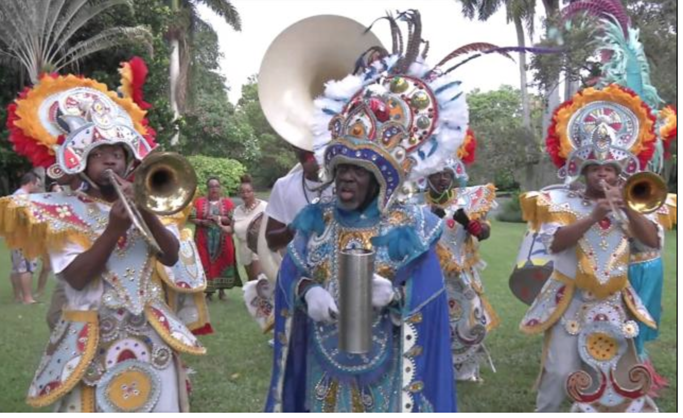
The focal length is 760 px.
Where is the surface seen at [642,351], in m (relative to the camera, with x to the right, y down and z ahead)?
(2.06, 0.98, 5.17)

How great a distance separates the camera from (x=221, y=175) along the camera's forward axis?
2722cm

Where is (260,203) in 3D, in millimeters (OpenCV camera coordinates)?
(-1051, -72, 9836)

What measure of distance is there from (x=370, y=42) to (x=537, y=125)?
36077 mm

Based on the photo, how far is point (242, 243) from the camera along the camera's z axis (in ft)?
33.1

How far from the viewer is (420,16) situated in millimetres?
3771

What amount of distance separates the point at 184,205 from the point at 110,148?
0.60 meters

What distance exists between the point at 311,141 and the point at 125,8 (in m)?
17.8

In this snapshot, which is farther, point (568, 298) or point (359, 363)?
point (568, 298)

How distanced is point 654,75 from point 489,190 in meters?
14.0

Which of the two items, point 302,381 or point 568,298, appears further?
point 568,298

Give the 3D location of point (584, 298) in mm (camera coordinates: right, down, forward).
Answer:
(1578, 583, 4910)

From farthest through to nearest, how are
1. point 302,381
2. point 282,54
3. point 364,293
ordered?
1. point 282,54
2. point 302,381
3. point 364,293

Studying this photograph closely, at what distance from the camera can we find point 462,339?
6465mm

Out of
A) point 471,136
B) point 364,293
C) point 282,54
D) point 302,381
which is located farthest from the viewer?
point 471,136

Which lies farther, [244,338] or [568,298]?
[244,338]

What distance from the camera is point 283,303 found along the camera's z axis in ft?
12.1

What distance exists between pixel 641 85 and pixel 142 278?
388 cm

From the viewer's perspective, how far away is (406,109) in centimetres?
356

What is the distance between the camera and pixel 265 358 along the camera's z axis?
717 cm

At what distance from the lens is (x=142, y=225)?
345 centimetres

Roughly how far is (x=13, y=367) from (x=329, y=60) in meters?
4.32

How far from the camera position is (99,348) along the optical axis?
3709 millimetres
